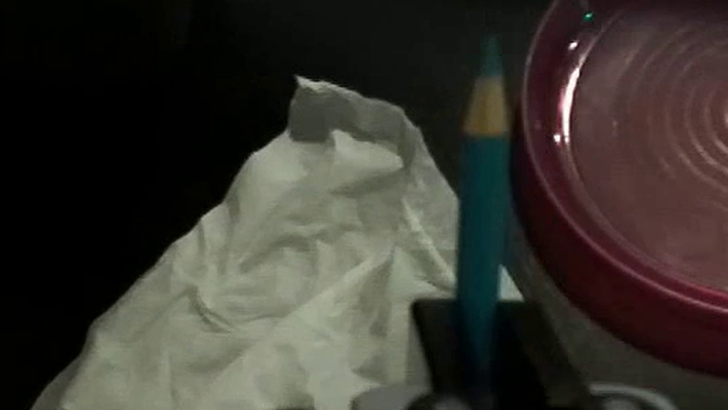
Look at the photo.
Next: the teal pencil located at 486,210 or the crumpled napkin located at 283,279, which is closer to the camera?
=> The teal pencil, by the look of it.
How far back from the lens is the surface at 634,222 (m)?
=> Around 0.395 m.
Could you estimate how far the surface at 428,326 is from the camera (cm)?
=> It's about 15.9 cm away.
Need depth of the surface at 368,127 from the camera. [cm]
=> That's 42.5 cm.
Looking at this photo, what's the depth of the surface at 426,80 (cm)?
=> Its depth is about 44.8 cm.
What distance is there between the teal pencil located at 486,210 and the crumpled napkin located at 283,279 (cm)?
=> Roughly 26.5 cm.
